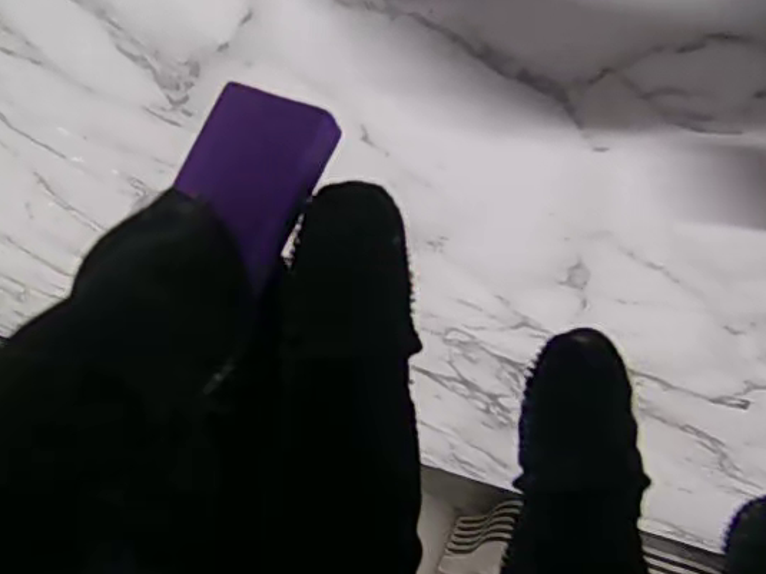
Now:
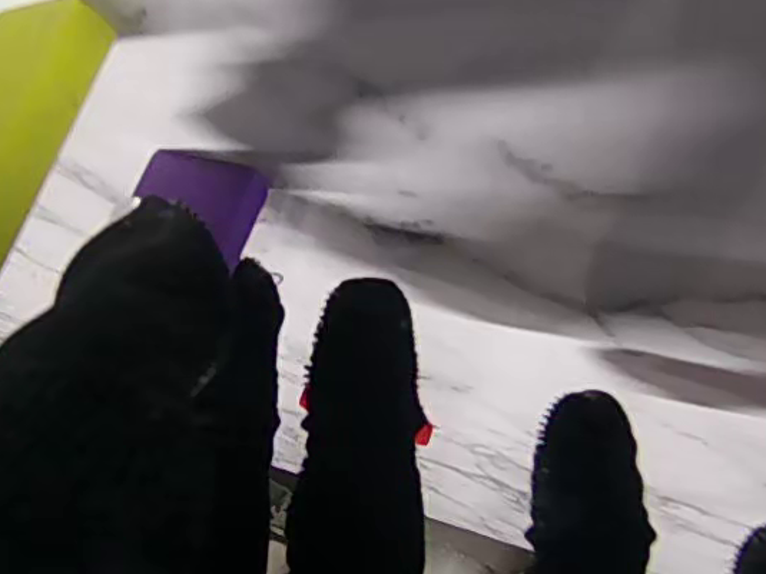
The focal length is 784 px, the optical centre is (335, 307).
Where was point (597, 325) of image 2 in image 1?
[567, 113]
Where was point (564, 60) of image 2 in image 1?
out of view
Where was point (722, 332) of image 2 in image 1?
[683, 97]
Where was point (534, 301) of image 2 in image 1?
[508, 88]
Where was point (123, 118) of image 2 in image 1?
out of view
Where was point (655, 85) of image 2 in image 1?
out of view
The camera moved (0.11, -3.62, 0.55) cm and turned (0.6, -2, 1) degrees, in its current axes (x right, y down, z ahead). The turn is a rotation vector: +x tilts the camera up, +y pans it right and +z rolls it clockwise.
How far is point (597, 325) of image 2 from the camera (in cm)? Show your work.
In image 1: (567, 113)
Lens distortion: small
Corrected for the turn = (567, 113) rotated by (-0.6, 2, -1) degrees = (593, 115)
Parallax in y = 115 − 325 = -210 px
Pixels from centre = 115 − 307 = -192 px
Depth = (focal length × move down − pixels from centre × move ahead) / parallax = (784 × (-3.62) − (-192) × 0.55) / (-210) = (-2838.08 − (-105.6)) / (-210) = -2732.48 / (-210) = 13.0 cm
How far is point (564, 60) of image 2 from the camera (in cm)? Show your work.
In image 1: out of view, so can't triangulate
Depth ≈ 7.3 cm
